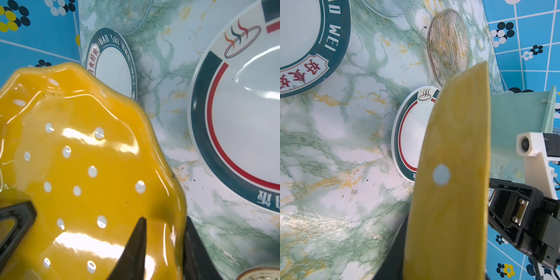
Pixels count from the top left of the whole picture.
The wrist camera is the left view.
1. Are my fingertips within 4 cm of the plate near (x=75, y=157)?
Nope.
